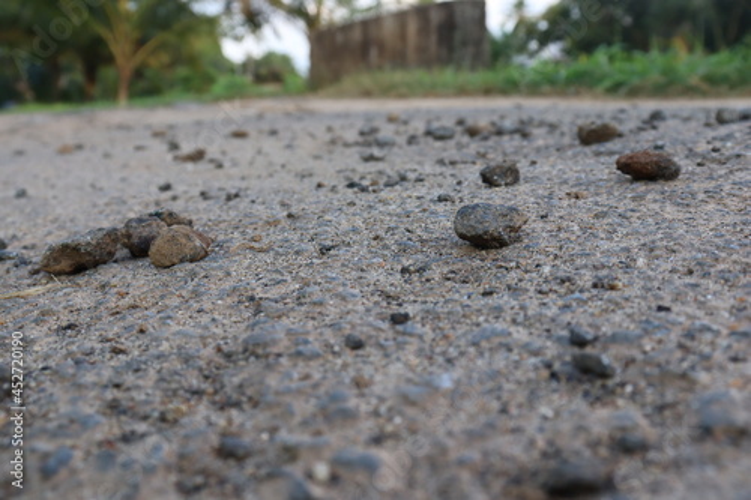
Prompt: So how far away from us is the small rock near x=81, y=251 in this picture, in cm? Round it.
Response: 42 centimeters.

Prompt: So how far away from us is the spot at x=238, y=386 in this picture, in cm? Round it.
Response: 32 centimeters.

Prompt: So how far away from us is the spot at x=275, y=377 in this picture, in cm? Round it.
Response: 32 centimeters.

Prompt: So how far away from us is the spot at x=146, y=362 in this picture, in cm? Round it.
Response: 34 centimeters.

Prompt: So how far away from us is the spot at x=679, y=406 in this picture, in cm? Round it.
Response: 29 centimeters.

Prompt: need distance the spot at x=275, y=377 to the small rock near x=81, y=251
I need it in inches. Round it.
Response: 6 inches.

